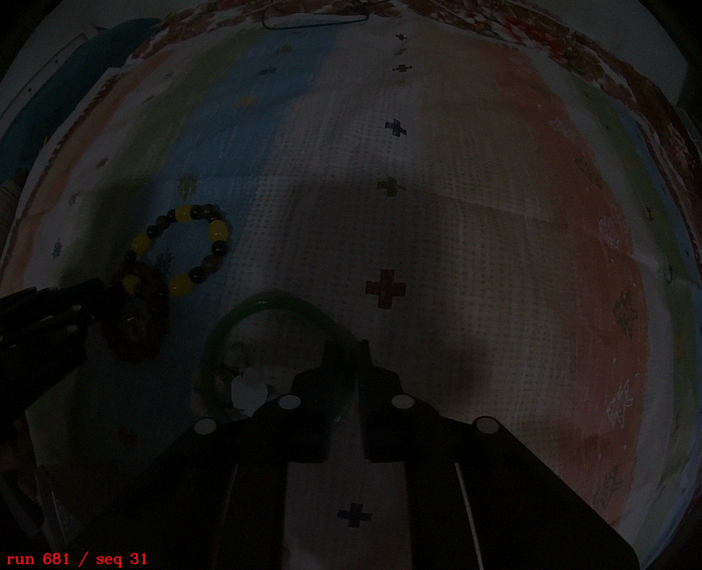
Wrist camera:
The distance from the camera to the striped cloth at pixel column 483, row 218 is 141 millimeters.
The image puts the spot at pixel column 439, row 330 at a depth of 122 millimeters.
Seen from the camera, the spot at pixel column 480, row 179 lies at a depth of 151 millimeters.
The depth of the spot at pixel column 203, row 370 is 116 millimeters.
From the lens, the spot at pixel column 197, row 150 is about 170 millimeters away.
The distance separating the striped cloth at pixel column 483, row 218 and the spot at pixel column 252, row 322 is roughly 139 millimeters.
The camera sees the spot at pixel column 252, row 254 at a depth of 139 millimeters.
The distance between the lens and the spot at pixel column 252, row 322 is 127 millimeters.
